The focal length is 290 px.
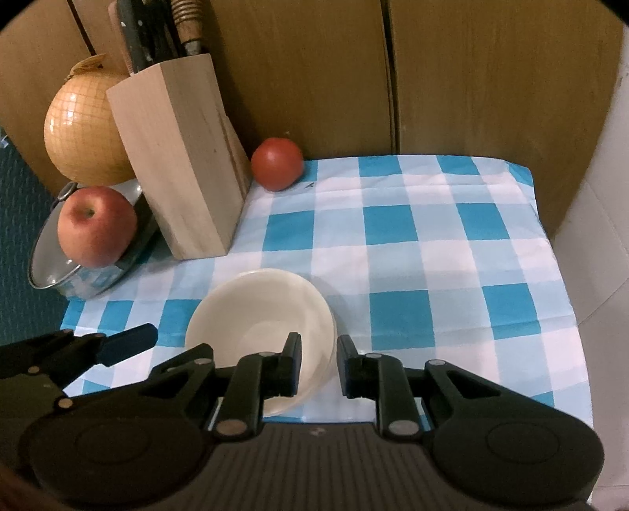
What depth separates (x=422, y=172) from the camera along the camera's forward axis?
35.1 cm

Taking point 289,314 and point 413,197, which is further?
point 413,197

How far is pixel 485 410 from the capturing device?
5.7 centimetres

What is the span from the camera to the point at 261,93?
1.042 feet

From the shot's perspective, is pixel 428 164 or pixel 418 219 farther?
pixel 428 164

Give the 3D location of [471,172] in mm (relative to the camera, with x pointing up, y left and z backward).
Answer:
(135, -209, -339)

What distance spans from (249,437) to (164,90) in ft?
0.865

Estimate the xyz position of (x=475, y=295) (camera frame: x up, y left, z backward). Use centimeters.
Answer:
(-2.1, -15.0, -24.7)

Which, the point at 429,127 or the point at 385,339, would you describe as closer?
the point at 385,339

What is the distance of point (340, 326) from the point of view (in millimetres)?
255

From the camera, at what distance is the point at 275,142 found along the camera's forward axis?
13.19 inches

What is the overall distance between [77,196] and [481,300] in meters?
0.393

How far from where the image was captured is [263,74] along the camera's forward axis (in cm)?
29.4

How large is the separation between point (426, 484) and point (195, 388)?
0.063 metres

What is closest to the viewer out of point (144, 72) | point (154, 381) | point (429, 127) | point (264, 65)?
point (154, 381)

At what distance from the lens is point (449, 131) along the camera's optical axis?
335 mm

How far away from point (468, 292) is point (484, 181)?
0.176 m

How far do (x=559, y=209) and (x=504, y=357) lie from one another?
0.418 metres

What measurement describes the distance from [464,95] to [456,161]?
0.324ft

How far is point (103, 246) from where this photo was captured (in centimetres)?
21.3

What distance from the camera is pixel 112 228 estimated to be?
215 mm

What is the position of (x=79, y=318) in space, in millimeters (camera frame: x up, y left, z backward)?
(-66, 343, -314)

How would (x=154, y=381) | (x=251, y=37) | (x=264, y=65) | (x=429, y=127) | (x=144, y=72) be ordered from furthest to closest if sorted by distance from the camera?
(x=429, y=127)
(x=264, y=65)
(x=251, y=37)
(x=144, y=72)
(x=154, y=381)
